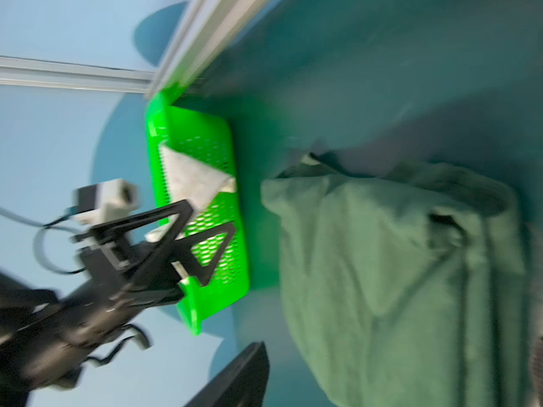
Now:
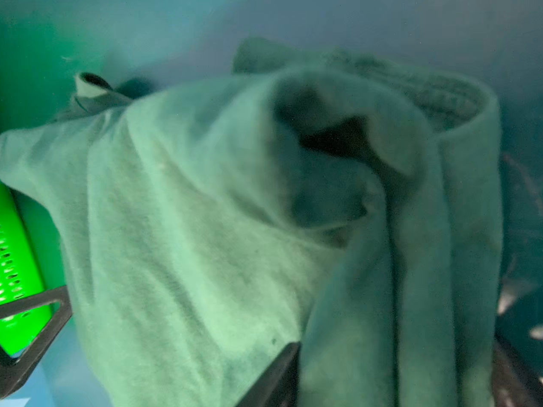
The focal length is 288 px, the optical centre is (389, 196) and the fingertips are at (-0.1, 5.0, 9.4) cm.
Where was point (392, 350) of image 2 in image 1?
[461, 309]
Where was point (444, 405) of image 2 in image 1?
[485, 338]
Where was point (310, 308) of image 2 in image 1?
[423, 286]
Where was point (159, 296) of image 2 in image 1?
[344, 274]
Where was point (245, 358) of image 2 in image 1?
[384, 315]
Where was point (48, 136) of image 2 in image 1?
[293, 186]
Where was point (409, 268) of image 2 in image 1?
[473, 275]
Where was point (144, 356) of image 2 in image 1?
[332, 306]
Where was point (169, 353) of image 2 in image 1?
[343, 307]
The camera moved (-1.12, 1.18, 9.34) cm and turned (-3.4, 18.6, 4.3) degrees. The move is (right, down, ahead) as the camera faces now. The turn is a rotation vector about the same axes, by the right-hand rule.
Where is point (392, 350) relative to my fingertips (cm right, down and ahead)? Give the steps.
Match in image 1: (461, 309)
Lens distortion: small, but non-square pixels can throw off triangulation
Depth by eye ~ 8.2 cm
Right of the camera ~ 0.1 cm
Down from the camera ~ 4.2 cm
From the fingertips = (right, down, depth) - fingertips = (0.1, 4.2, 8.2) - (-0.1, 5.0, 9.4) = (0.2, -0.8, -1.2) cm
Between the fingers? maybe
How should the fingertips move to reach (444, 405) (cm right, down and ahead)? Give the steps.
Match in image 1: (485, 338)
Lens distortion: small
Corrected for the turn = (485, 338) rotated by (3.4, -18.6, -4.3) degrees = (396, 307)
Disparity in y = 307 - 405 = -98 px
Pixels from centre = 307 - 196 = 111 px
Depth = (focal length * move down - pixels from centre * move ahead) / disparity = (288 * 1.18 - 111 * 9.34) / (-98) = (339.84 - 1036.74) / (-98) = -696.9 / (-98) = 7.1 cm
Right of the camera ~ 1.4 cm
Down from the camera ~ 4.9 cm
From the fingertips = (right, down, depth) - fingertips = (1.4, 4.9, 7.1) - (-0.1, 5.0, 9.4) = (1.5, -0.1, -2.3) cm
Between the fingers? maybe
